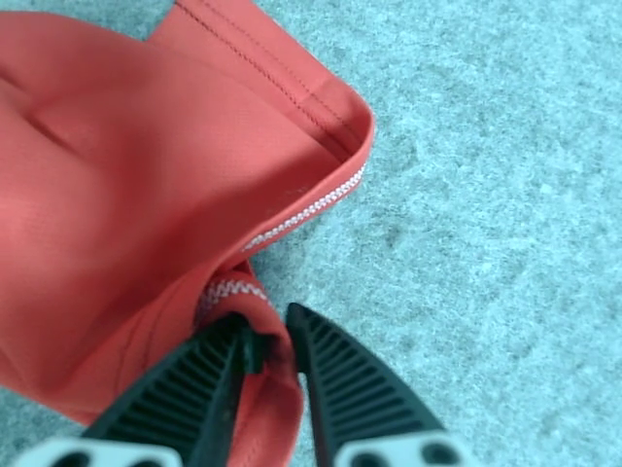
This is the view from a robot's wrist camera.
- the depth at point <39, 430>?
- 15.0 cm.
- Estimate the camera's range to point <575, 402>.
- 16.4 cm.
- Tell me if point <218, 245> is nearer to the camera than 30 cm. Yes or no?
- Yes.
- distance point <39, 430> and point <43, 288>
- 5.4 cm.
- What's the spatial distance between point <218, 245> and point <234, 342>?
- 4.1 cm.
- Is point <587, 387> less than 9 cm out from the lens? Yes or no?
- No.
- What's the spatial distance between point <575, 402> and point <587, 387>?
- 0.7 cm.
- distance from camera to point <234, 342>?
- 10.8 cm.
